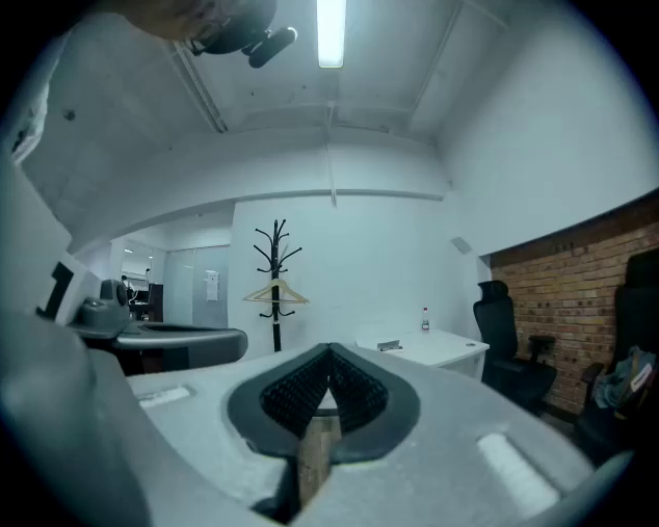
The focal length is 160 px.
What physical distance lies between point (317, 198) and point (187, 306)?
3.576 m

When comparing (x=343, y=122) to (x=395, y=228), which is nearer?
(x=395, y=228)

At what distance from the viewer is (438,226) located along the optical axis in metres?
1.494

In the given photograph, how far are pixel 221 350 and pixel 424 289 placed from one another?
1619 mm

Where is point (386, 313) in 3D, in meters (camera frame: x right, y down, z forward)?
(0.505, 0.446, 1.320)

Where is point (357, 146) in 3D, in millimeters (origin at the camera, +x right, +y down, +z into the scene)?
(329, -1407, 1604)

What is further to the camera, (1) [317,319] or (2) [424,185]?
(2) [424,185]

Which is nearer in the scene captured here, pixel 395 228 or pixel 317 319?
pixel 317 319

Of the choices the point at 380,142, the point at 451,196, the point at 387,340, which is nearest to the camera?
the point at 387,340

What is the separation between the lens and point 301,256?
4.645 feet

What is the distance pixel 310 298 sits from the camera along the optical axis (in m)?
1.345

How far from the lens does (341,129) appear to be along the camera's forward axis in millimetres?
1658

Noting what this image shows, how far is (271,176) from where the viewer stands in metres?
1.518

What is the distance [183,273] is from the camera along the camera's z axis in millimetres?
2829

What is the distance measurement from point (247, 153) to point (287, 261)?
1514 millimetres

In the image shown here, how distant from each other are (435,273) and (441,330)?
0.563 m

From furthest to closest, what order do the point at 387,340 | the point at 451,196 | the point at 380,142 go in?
the point at 380,142, the point at 451,196, the point at 387,340

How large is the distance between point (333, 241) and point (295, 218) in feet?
1.430

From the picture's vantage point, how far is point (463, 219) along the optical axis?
1.334m

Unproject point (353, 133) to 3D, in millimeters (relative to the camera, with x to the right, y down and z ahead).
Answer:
(310, -1656, 1646)

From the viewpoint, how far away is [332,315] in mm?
1317

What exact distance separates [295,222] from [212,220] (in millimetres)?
2787

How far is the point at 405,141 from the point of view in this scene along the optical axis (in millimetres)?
1638
